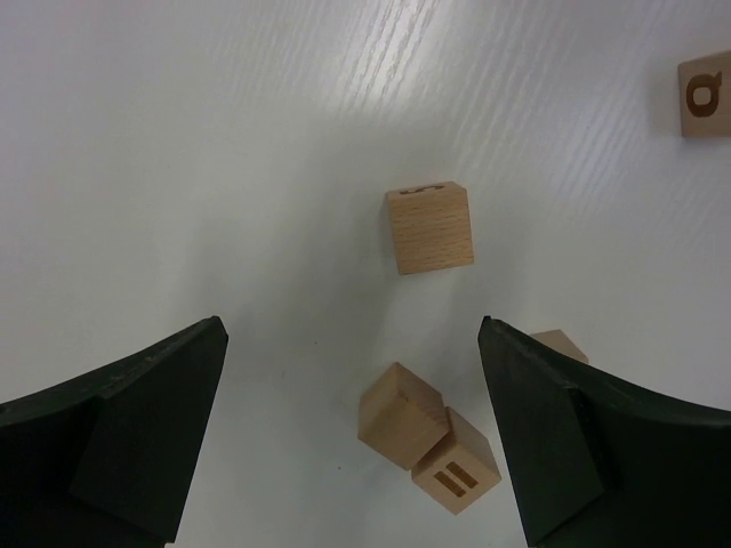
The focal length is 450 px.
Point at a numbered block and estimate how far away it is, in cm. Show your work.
Position in the image: (704, 77)
Endpoints: (704, 57), (704, 136)
Size in the image = 136 - 57 = 79 px
Physical size ≈ 2.9 cm
Distance from the camera = focal length * physical size / size in the image = 450 * 2.9 / 79 = 16.5 cm
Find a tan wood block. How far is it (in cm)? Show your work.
Position in the image: (430, 216)
Endpoints: (392, 233), (470, 221)
Size in the image = sqrt((470 - 392)^2 + (233 - 221)^2) = 79 px
Physical size ≈ 3.0 cm
Distance from the camera = focal length * physical size / size in the image = 450 * 3.0 / 79 = 17.1 cm
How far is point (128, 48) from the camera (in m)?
0.18
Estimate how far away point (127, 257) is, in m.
0.20
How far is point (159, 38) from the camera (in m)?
0.18
